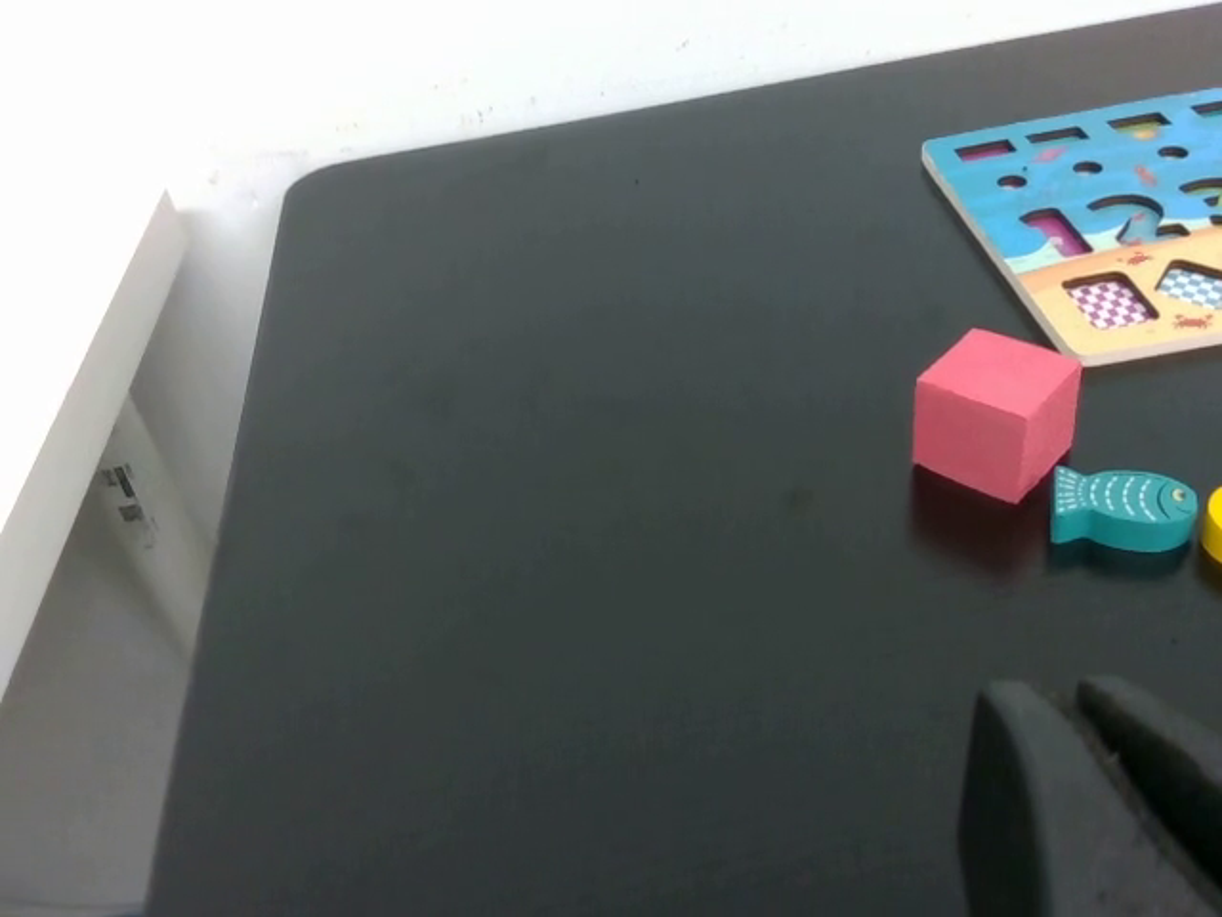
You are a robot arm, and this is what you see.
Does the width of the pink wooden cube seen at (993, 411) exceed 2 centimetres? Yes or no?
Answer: yes
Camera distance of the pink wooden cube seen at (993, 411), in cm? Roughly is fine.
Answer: Roughly 31 centimetres from the viewpoint.
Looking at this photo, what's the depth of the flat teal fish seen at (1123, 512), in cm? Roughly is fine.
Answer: Roughly 30 centimetres from the viewpoint.
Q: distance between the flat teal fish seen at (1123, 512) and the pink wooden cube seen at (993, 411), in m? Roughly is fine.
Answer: Just about 0.04 metres.
